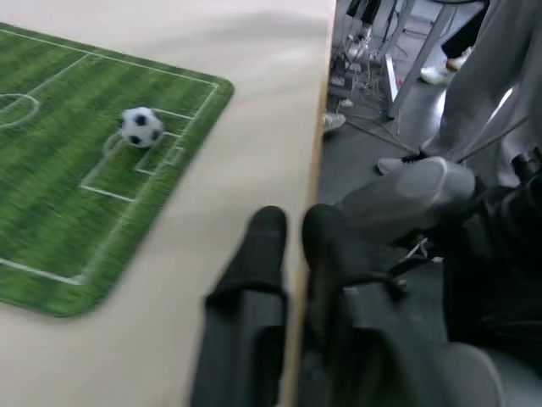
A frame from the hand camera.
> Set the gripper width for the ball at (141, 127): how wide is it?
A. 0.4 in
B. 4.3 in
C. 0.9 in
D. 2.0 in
C
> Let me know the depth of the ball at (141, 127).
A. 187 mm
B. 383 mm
A
